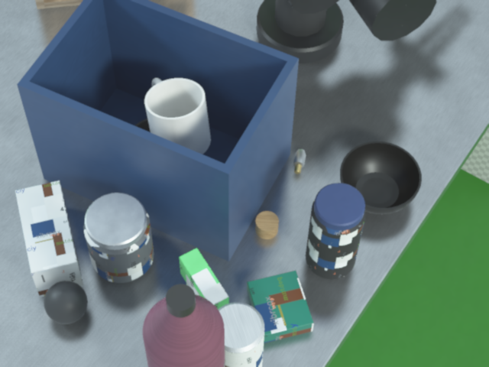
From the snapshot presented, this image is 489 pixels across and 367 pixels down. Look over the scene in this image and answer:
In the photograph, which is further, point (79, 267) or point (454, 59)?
point (454, 59)

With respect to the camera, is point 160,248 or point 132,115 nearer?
point 160,248

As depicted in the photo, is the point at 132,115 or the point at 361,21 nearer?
the point at 132,115

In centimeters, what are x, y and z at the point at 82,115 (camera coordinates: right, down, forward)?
(-20.3, -8.4, 125.8)

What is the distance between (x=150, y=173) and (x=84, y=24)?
0.23 metres

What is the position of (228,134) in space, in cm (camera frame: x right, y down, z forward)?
(-2.4, -7.2, 150.1)

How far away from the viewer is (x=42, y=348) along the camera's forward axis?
4.320ft

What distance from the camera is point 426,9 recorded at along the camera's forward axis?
144.3cm

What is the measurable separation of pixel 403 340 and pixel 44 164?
3.446ft

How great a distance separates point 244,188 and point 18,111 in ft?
1.38

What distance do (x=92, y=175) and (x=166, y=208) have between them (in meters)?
0.12

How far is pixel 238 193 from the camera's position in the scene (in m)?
1.28

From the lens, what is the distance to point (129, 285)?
4.486 ft

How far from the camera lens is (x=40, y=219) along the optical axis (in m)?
1.34

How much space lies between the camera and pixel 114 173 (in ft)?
4.40

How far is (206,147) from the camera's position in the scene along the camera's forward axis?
1.37 metres

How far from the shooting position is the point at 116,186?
136.8cm
